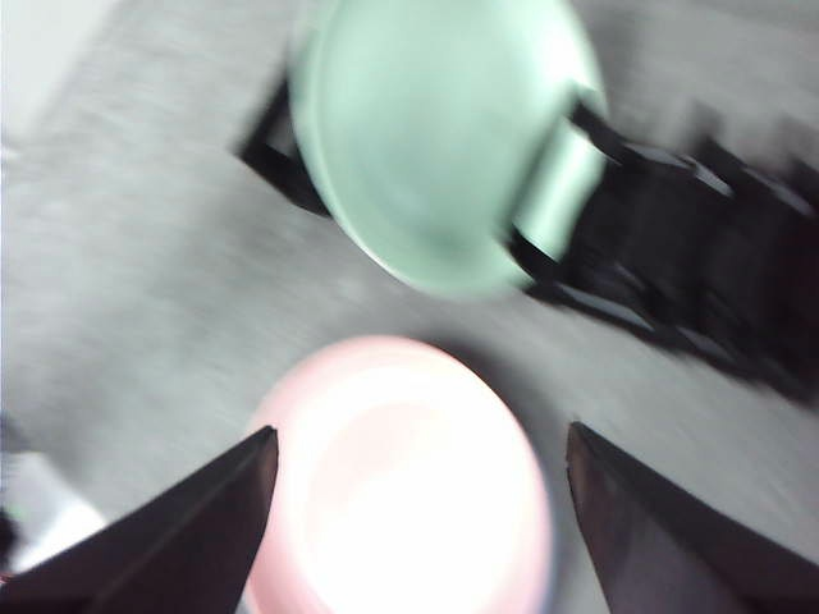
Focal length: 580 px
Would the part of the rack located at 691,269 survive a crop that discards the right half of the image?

no

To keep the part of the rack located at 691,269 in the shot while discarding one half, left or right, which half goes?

left

